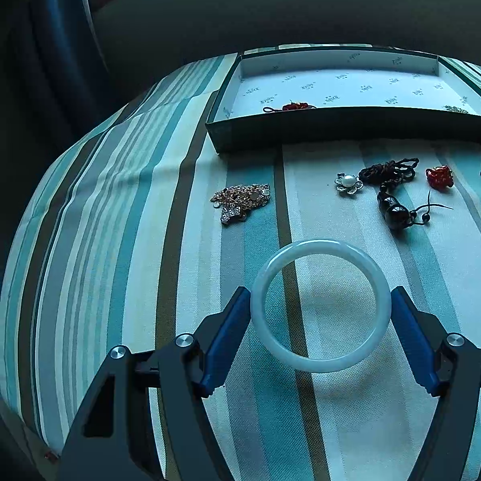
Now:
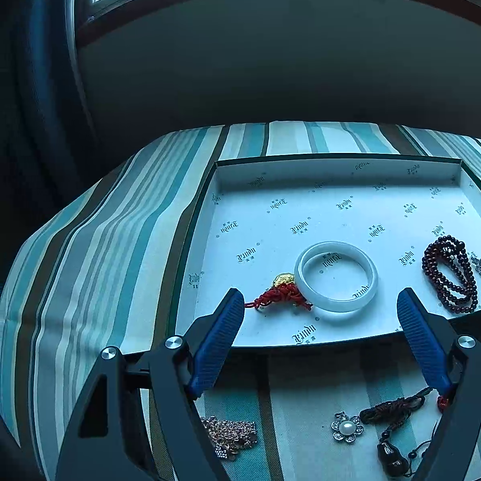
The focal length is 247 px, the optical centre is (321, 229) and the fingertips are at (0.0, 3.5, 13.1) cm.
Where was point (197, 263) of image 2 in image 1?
[229, 105]
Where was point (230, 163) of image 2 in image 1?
[251, 56]
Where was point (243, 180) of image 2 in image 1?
[261, 70]
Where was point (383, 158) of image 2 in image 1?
[372, 50]
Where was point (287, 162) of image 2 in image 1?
[296, 53]
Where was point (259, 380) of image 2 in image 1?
[275, 159]
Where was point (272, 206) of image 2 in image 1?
[285, 79]
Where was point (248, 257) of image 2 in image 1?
[268, 100]
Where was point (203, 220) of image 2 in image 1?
[233, 85]
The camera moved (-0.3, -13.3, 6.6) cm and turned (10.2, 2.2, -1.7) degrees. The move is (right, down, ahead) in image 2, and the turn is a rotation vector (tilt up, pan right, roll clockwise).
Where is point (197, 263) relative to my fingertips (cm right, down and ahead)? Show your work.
Same point in image 1: (229, 105)
Lens distortion: too large to triangulate
Estimated depth ~ 19.9 cm
Right of the camera ~ -11.0 cm
Down from the camera ~ 3.1 cm
Offset = (right, down, depth) - fingertips = (-11.0, 3.1, 19.9) - (0.0, 3.5, 13.1) = (-11.0, -0.4, 6.8) cm
Is that point where the fingertips would close? no
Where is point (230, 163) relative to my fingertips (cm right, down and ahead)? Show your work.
Same point in image 1: (251, 56)
Lens distortion: too large to triangulate
Estimated depth ~ 26.8 cm
Right of the camera ~ -10.7 cm
Down from the camera ~ -7.8 cm
Offset = (right, down, depth) - fingertips = (-10.7, -7.8, 26.8) - (0.0, 3.5, 13.1) = (-10.7, -11.3, 13.7) cm
Is that point where the fingertips would close? no
